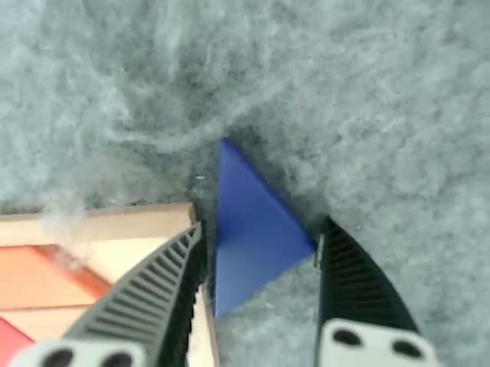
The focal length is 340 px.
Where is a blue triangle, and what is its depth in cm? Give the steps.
Pixel: (252, 226)
Edge pixels: (218, 228), (305, 232)
Size in the image = sqrt((305 - 218)^2 + (232 - 228)^2) = 87 px
Actual size ≈ 2.9 cm
Distance from the camera = focal length * actual size / size in the image = 340 * 2.9 / 87 = 11.3 cm
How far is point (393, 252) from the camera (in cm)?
11.4
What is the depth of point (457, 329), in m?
0.121
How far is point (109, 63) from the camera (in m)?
0.104
